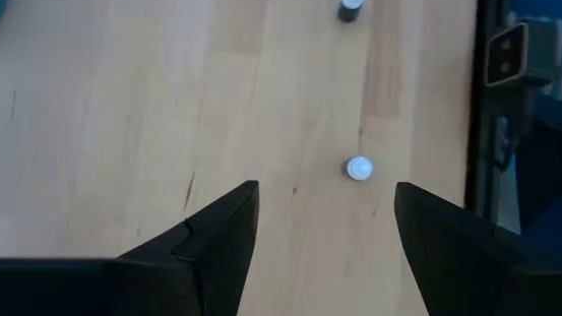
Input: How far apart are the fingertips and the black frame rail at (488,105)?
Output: 9.4 in
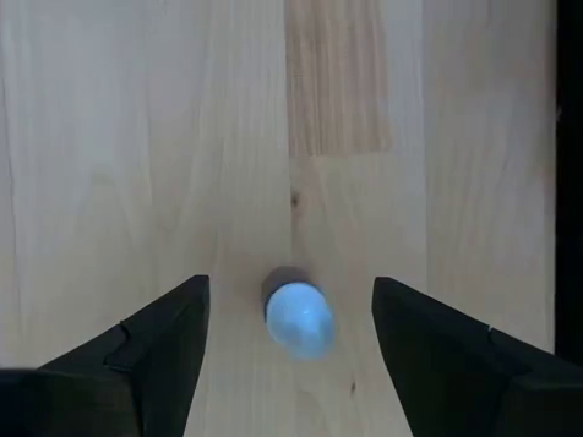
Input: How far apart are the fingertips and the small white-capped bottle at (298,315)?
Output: 0.4 in
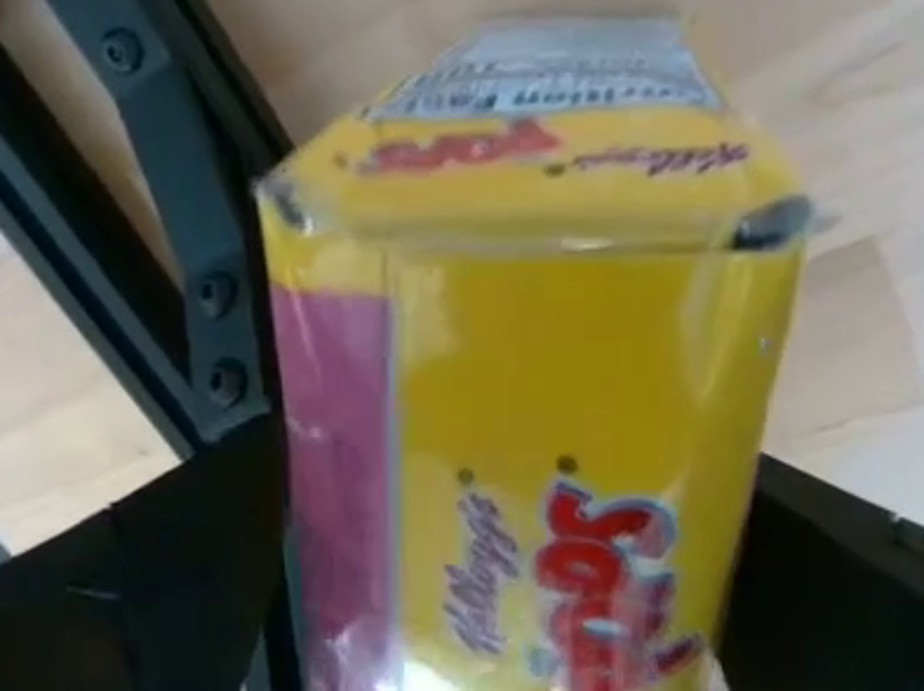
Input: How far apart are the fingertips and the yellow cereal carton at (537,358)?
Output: 2.1 in
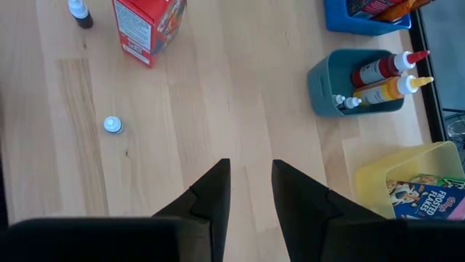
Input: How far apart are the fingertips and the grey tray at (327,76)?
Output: 11.3 in
